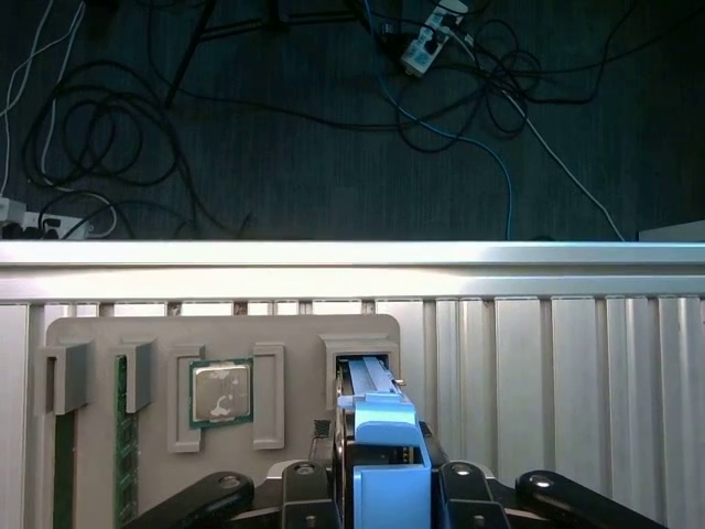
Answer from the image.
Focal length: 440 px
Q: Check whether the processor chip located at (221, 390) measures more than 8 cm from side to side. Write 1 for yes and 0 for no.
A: 0
